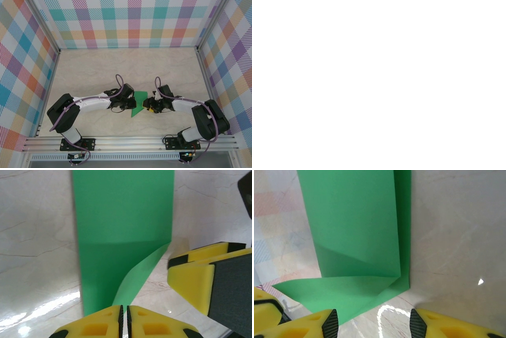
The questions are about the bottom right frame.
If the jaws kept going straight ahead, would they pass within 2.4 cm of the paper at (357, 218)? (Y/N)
N.
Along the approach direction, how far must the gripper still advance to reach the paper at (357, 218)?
2.7 cm.
